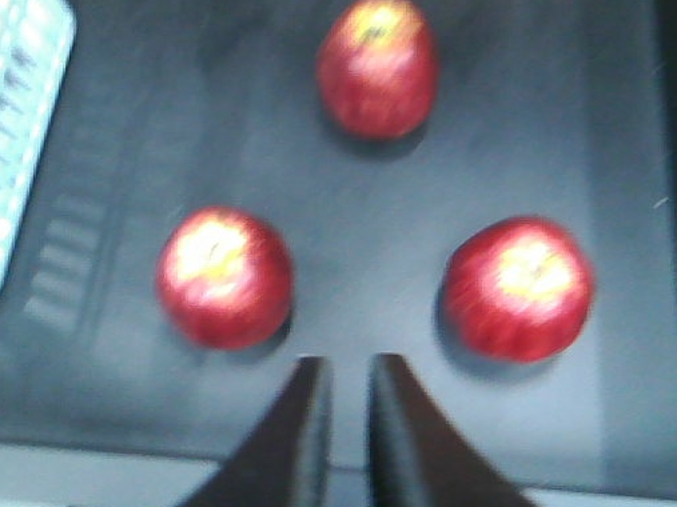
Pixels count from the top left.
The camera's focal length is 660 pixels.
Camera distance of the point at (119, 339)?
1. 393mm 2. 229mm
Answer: 1.
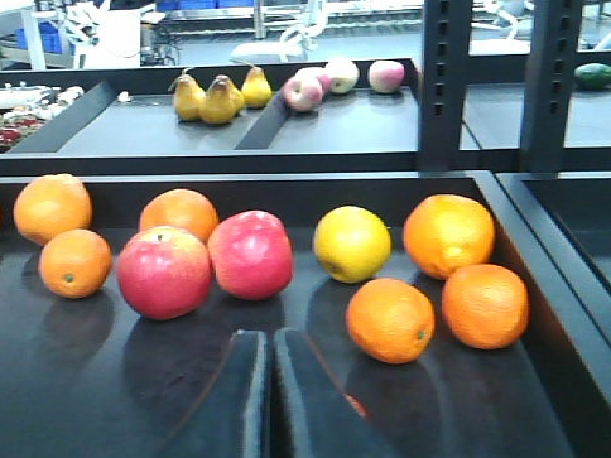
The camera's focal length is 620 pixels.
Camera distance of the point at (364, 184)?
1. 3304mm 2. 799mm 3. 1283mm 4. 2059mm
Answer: 2.
